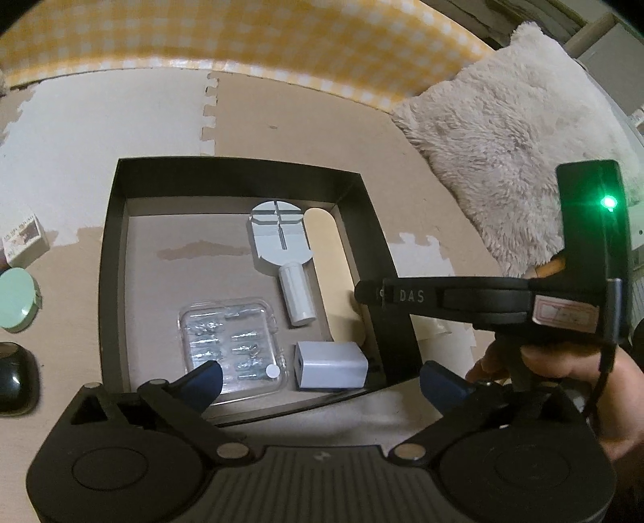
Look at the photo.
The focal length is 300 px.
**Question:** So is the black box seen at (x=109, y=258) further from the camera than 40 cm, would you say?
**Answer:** No

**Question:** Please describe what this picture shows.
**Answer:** A hand holds a black device above the jaws of a gripper, which faces an open dark-rimmed box containing several small items, with a fluffy cushion and a yellow checked fabric nearby.

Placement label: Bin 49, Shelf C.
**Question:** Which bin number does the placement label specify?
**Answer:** The placement label specifies bin 49.

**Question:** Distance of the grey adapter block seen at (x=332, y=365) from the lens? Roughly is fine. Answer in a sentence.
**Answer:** I'd estimate 20 cm.

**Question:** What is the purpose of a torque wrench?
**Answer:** A torque wrench is used to tighten a fastener to a specified torque.

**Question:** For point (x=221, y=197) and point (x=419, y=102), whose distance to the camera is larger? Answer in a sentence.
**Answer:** Point (x=419, y=102) is further away.

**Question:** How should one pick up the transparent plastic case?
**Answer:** Gently, by its sides.

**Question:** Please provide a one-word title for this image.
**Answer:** Workspace

